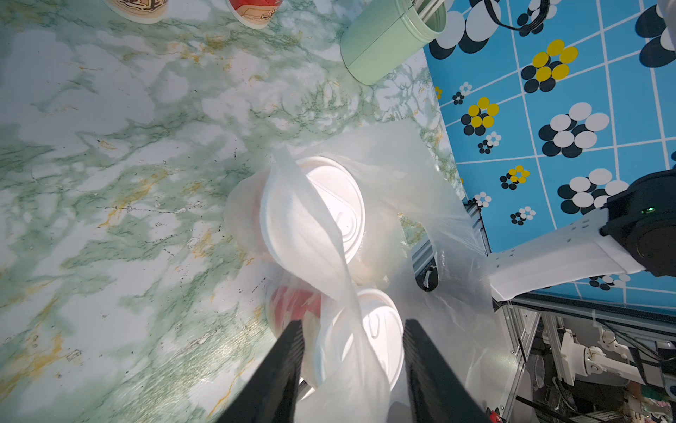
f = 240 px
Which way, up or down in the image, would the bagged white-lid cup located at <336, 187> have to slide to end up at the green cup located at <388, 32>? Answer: up
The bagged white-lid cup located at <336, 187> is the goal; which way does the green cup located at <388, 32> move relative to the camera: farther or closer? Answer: closer
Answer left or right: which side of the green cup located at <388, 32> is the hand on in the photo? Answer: left
